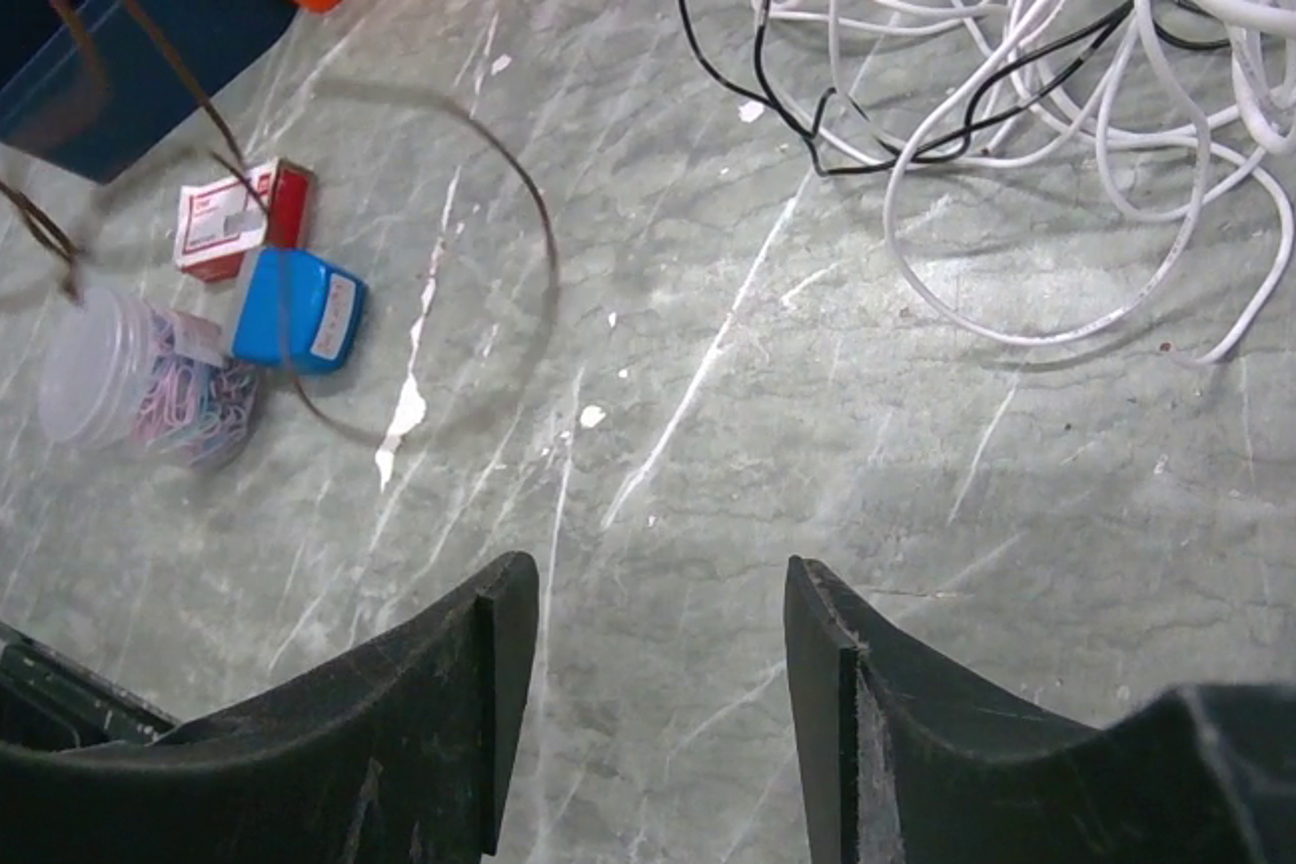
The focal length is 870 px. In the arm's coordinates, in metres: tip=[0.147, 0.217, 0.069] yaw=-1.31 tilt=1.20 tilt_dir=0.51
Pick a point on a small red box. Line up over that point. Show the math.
Small red box: pixel (220, 224)
Going straight down, the gripper lands at: (813, 612)
Offset right in the picture ≈ -0.248 m
Offset up in the picture ≈ 0.168 m
Picture right, in the arm's axes = (cos(yaw), sin(yaw)) = (cos(-1.31), sin(-1.31)) = (0.258, -0.966)
Picture up, in the arm's axes = (-sin(yaw), cos(yaw)) = (0.966, 0.258)
Move = offset right × picture right + offset up × picture up = -0.248 × (0.258, -0.966) + 0.168 × (0.966, 0.258) = (0.098, 0.283) m
New position = tip + move = (0.147, 0.217) + (0.098, 0.283) = (0.245, 0.500) m
Length of the move = √(0.098² + 0.283²) = 0.299 m
Lined up to begin with (within 0.02 m)? 0.299 ≥ 0.02, so no
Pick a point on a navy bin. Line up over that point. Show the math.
Navy bin: pixel (86, 130)
Going straight down, the gripper lands at: (813, 612)
Offset right in the picture ≈ -0.362 m
Offset up in the picture ≈ 0.249 m
Picture right, in the arm's axes = (cos(yaw), sin(yaw)) = (cos(-1.31), sin(-1.31)) = (0.258, -0.966)
Picture up, in the arm's axes = (-sin(yaw), cos(yaw)) = (0.966, 0.258)
Move = offset right × picture right + offset up × picture up = -0.362 × (0.258, -0.966) + 0.249 × (0.966, 0.258) = (0.147, 0.414) m
New position = tip + move = (0.147, 0.217) + (0.147, 0.414) = (0.294, 0.631) m
Length of the move = √(0.147² + 0.414²) = 0.439 m
Lined up to begin with (within 0.02 m)? 0.439 ≥ 0.02, so no
